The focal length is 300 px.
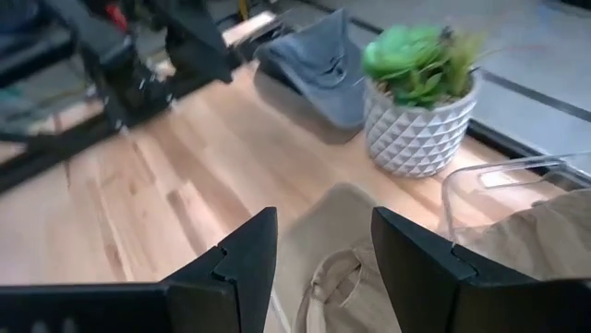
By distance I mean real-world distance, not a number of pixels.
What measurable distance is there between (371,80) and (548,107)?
1.641 m

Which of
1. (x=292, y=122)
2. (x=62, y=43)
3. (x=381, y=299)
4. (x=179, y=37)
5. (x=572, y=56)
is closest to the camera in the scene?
(x=381, y=299)

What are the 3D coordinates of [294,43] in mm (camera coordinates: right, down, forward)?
(-11, -223, 542)

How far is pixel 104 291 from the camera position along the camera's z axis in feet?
0.113

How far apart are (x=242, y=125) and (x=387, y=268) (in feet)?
1.598

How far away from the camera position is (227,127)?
0.550 metres

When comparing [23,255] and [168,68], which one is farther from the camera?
[168,68]

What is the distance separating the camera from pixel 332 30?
0.542 meters

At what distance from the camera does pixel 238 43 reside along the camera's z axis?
0.710m

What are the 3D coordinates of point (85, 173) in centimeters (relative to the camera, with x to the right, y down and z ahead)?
(-38.7, 1.2, 53.5)

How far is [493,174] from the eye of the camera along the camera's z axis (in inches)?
15.64

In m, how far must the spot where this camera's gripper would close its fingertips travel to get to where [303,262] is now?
0.265

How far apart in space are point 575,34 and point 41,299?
103.07 inches

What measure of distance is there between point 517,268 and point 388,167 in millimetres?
181

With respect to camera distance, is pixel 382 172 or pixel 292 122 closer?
pixel 382 172

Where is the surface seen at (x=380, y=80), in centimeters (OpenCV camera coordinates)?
(9.5, -10.1, 35.1)

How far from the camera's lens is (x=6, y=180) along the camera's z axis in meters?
0.537

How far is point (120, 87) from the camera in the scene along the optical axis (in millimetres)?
566

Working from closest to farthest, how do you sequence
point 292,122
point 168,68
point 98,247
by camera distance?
point 98,247
point 292,122
point 168,68

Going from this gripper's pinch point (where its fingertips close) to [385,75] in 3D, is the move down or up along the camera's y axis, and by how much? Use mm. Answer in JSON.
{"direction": "up", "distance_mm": 123}

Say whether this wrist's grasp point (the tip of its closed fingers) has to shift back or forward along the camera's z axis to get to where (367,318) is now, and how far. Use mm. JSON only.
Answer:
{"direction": "forward", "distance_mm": 193}

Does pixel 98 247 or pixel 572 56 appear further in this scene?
pixel 572 56

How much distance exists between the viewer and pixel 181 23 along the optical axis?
284 mm

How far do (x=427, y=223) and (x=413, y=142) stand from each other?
3.87 inches

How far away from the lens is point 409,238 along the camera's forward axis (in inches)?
3.07

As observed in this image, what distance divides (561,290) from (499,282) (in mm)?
20

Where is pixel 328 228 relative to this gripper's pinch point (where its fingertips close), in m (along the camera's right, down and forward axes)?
(0.024, 0.057, 0.257)
